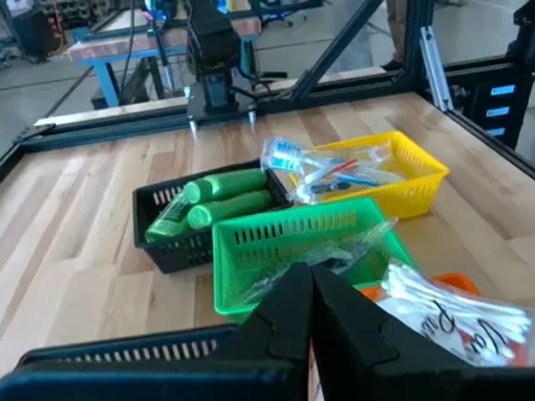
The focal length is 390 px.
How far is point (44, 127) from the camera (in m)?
0.76
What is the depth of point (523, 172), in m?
0.48
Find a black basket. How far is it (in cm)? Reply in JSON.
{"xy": [180, 253], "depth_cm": 38.3}
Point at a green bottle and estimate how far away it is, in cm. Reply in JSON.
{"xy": [250, 203], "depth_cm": 40.3}
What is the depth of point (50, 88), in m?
4.16
